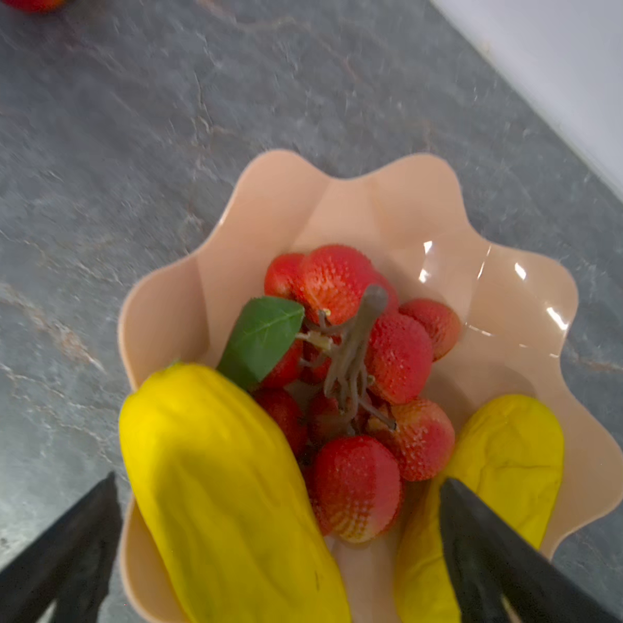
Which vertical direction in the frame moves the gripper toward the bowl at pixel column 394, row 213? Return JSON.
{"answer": "up"}
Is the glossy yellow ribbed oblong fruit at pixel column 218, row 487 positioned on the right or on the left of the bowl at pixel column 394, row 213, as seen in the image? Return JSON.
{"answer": "left"}
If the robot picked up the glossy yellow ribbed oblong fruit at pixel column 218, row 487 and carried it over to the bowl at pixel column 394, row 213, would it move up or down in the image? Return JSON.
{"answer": "up"}
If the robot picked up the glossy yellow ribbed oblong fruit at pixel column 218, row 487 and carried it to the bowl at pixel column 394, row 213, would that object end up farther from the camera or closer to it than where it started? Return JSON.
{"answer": "farther"}
